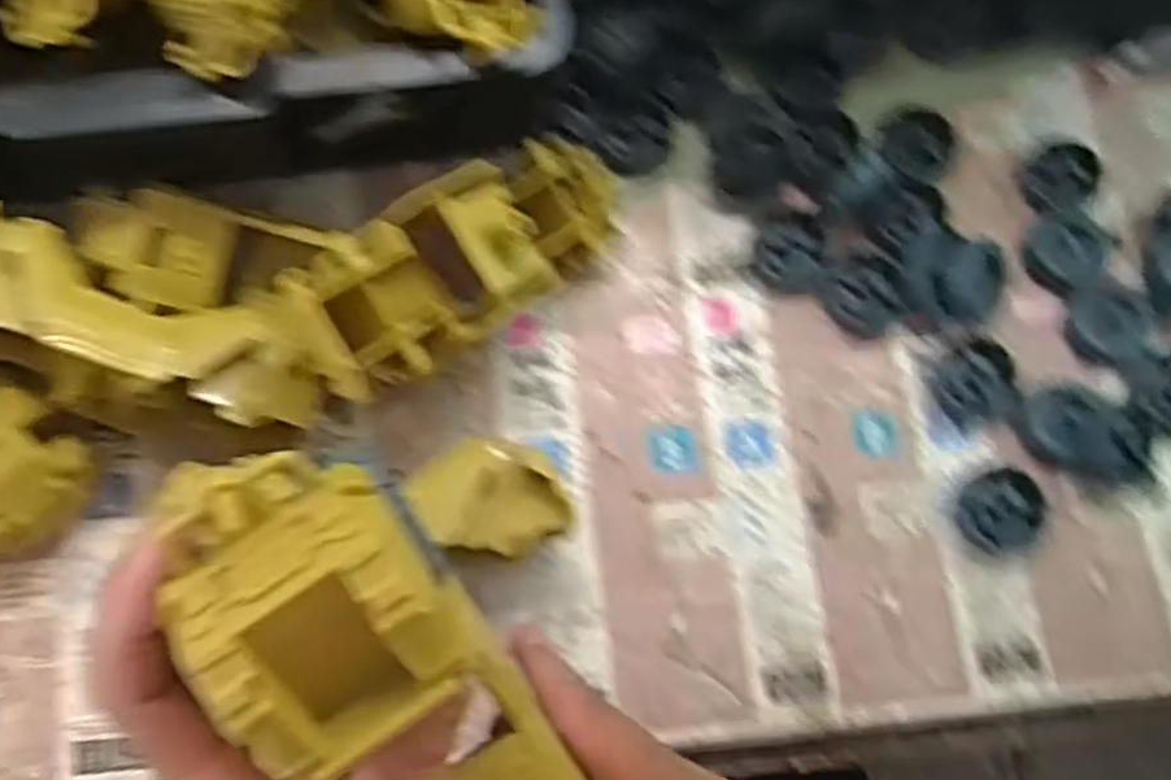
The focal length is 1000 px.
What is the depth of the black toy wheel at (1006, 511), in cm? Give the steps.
Edges: (950, 510), (1050, 510)
Actual size ≈ 4.4 cm
Size in the image = 1050 - 950 = 100 px
Depth = focal length × actual size / size in the image = 1000 × 4.4 / 100 = 44.0 cm
